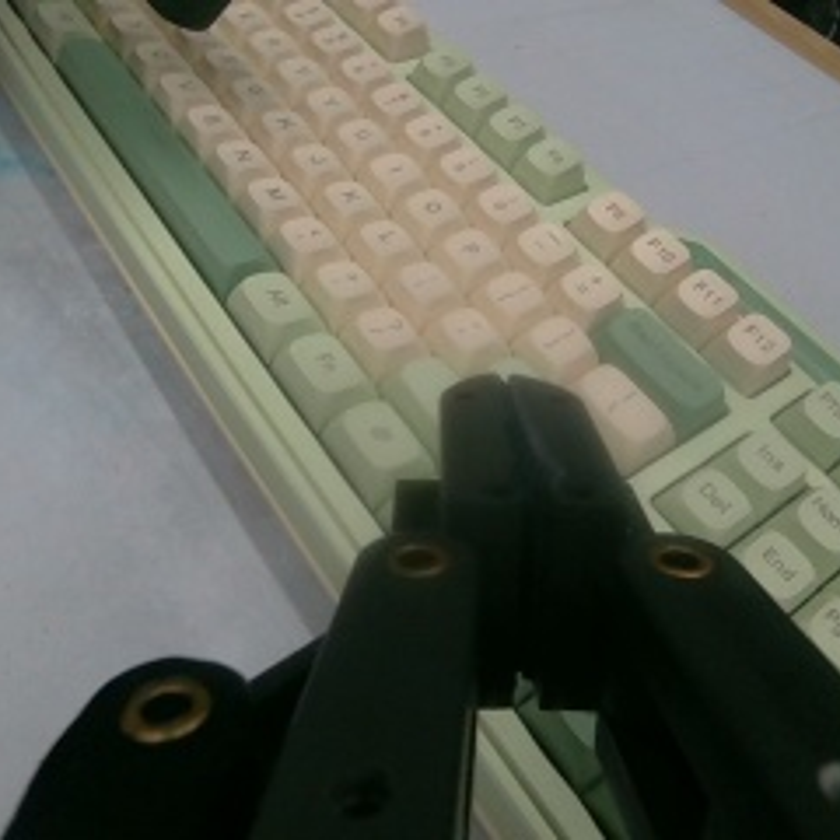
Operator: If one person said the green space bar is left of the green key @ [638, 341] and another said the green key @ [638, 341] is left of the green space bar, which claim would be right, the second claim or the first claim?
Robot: the first claim
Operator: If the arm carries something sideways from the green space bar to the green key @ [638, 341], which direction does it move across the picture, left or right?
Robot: right
